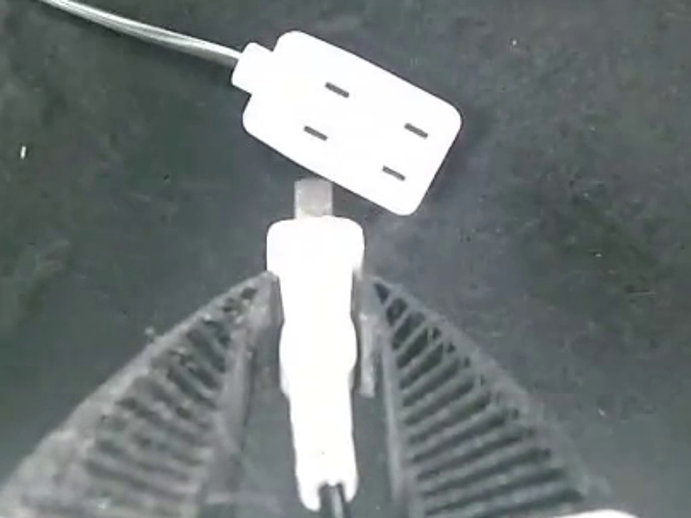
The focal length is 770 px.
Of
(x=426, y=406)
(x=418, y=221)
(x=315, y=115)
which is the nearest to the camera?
(x=426, y=406)

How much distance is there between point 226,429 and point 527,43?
14.2 centimetres

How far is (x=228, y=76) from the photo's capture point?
0.658ft

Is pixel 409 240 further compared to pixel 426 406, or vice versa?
pixel 409 240

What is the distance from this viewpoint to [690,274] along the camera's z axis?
216mm

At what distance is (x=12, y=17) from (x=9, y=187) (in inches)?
1.75

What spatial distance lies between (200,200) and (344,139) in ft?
0.15

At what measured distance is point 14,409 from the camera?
8.90 inches

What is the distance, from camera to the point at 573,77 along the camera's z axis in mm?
201

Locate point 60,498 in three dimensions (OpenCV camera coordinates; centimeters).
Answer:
(-3.0, 2.5, 8.5)

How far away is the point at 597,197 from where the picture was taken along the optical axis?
20.9 cm

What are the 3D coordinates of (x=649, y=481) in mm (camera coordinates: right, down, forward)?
(88, 64, 232)

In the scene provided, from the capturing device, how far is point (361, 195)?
0.21 meters

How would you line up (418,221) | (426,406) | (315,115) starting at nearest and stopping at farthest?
1. (426,406)
2. (315,115)
3. (418,221)

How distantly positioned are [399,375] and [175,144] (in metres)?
0.12

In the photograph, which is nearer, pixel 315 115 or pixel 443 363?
pixel 443 363

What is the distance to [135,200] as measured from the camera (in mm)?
210

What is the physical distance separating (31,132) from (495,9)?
0.13m

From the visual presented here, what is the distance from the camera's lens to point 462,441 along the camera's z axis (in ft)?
0.30

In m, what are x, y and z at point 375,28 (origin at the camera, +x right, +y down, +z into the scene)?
(0.008, -0.060, 0.197)

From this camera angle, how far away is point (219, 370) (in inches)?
4.15

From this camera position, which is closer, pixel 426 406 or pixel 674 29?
pixel 426 406

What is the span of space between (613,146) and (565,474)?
0.452 ft
